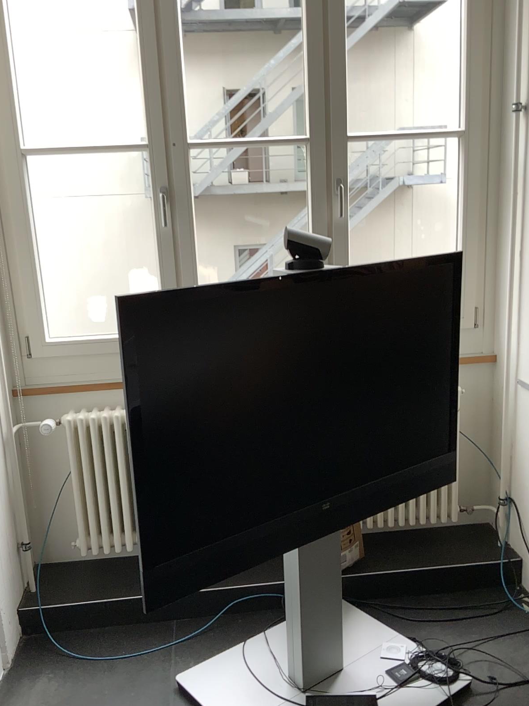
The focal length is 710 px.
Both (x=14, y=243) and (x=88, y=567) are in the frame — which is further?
(x=88, y=567)

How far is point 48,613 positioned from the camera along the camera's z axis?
278 cm

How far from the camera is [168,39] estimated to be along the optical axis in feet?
8.66

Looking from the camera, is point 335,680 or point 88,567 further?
point 88,567

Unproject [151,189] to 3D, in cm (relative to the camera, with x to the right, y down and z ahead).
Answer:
(-43, -63, 275)

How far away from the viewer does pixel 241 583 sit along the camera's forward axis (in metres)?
2.86

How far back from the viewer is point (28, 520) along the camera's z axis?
9.84 feet

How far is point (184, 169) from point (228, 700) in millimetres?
1902

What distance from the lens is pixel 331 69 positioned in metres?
2.74

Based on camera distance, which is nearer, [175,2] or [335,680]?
[335,680]

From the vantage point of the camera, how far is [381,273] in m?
2.24

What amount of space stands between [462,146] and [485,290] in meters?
0.60

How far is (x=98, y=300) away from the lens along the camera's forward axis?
2.87 m

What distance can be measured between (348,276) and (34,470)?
1.61 metres

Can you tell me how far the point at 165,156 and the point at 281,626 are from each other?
183 centimetres

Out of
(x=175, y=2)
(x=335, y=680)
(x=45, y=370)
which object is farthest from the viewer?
(x=45, y=370)

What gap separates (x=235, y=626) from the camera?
2.67 m

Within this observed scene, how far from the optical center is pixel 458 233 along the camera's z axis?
3.00 meters

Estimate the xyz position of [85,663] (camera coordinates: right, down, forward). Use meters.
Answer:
(-0.65, 1.12, 2.54)

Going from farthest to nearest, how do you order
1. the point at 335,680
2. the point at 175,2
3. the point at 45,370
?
the point at 45,370 → the point at 175,2 → the point at 335,680

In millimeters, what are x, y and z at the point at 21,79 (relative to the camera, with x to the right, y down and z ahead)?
(-895, -1007, 2643)

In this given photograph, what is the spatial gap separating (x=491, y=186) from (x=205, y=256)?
47.1 inches

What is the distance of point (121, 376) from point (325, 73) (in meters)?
1.61
